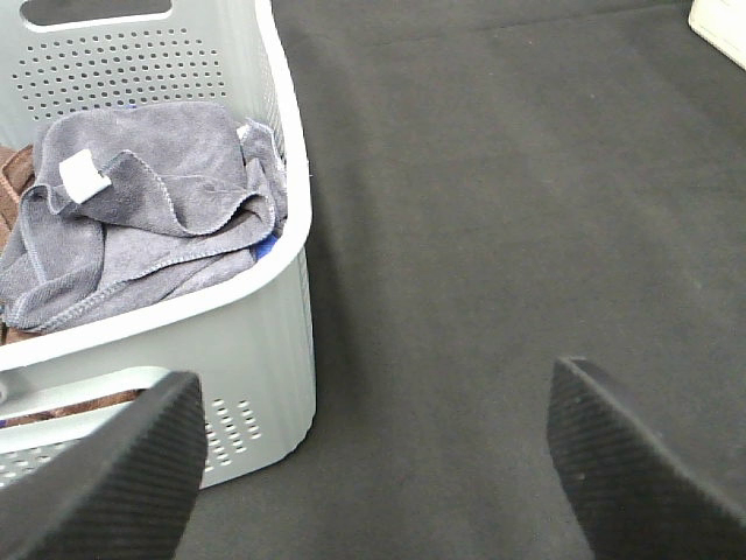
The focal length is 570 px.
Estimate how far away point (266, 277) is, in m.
0.215
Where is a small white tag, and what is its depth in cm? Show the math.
Pixel: (84, 181)
Endpoints: (65, 186), (95, 167)
Apparent size = √((95 − 65)² + (186 − 167)²) = 36 px
Real size ≈ 2.4 cm
Depth = focal length × real size / apparent size = 570 × 2.4 / 36 = 38.0 cm
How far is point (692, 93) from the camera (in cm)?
62.7
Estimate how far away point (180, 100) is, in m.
0.536
